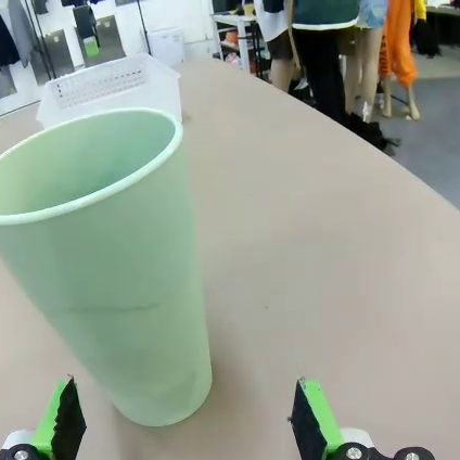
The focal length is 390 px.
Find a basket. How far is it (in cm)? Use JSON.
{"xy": [107, 81], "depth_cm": 72.0}
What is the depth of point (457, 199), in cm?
162.2
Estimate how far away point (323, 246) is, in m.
0.311
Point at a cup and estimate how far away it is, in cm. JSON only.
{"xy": [107, 260], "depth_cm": 12.5}
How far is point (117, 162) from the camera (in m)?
0.178
